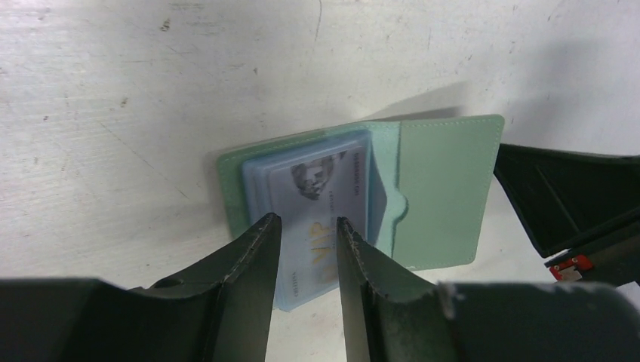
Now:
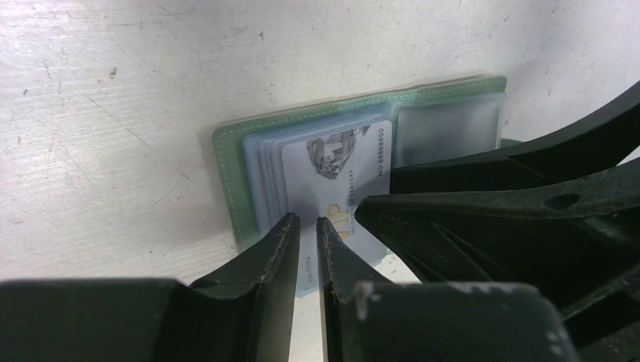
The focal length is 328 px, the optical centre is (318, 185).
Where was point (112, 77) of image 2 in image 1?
[123, 106]
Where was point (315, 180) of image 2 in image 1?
[300, 201]
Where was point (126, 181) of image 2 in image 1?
[129, 198]
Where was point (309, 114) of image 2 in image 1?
[297, 139]
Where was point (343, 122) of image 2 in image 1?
[325, 148]
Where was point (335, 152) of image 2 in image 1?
[316, 175]
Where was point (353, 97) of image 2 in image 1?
[336, 124]
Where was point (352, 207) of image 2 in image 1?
[333, 224]
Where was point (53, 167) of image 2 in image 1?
[64, 185]
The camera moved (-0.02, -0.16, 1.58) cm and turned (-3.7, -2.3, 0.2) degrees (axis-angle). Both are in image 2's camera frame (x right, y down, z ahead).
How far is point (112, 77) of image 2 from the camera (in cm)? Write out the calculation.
Same point in image 1: (123, 106)
Lens distortion: small
Without the rotation = (123, 106) rotated by (3.7, 2.3, -0.2) degrees = (137, 86)
Disparity in x = 137 − 112 = 25 px
Pixels from centre = 137 − 318 = -181 px
Depth = (focal length × move right − pixels from centre × move ahead) ÷ disparity = (328 × (-0.02) − (-181) × 1.58) ÷ 25 = (-6.56 − (-285.98)) ÷ 25 = 279.42 ÷ 25 = 11.2 cm
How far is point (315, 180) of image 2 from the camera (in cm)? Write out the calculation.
Same point in image 1: (300, 201)
Lens distortion: small
Without the rotation = (300, 201) rotated by (3.7, 2.3, -0.2) degrees = (313, 180)
Disparity in x = 313 − 315 = -2 px, too small to triangulate
Depth ≈ 14.9 cm
